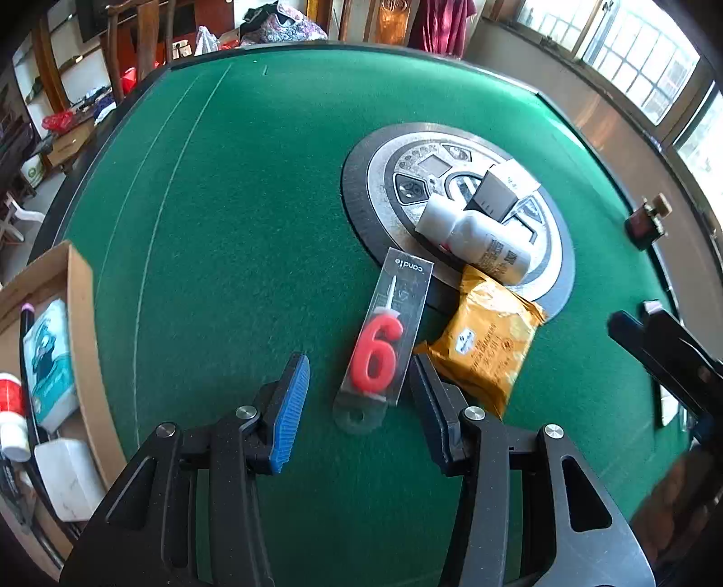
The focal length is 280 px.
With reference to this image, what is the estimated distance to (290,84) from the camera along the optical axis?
0.906 ft

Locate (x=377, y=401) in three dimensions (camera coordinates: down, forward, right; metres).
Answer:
(0.057, 0.146, 0.010)

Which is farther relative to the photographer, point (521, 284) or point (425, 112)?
point (425, 112)

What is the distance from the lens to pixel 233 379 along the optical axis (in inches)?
5.52

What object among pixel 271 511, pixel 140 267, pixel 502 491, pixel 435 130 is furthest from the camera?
pixel 435 130

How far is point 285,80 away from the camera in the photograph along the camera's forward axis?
28.1 cm

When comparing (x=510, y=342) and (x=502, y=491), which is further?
(x=510, y=342)

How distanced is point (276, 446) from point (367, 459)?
3.23 inches

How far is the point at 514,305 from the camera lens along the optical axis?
0.153 meters

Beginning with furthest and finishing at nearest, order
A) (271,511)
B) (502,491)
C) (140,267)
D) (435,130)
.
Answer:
(435,130), (140,267), (271,511), (502,491)

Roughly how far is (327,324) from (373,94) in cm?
29.9

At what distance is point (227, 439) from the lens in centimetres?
6.5

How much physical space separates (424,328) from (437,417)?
3.63 inches

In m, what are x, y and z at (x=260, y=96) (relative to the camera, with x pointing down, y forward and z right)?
(-0.242, 0.258, -0.118)

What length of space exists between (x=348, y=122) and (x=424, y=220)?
0.151 m

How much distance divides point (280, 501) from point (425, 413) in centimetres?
10.1

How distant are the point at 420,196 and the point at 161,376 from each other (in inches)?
8.91

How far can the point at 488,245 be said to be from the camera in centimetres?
16.2

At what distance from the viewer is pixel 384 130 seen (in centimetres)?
24.7

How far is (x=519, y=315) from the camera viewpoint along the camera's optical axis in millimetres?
150

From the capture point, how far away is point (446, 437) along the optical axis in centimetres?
7.0

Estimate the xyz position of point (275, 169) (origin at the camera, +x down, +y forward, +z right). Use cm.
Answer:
(-10.6, 20.6, -6.8)

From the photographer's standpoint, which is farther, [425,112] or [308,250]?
[425,112]
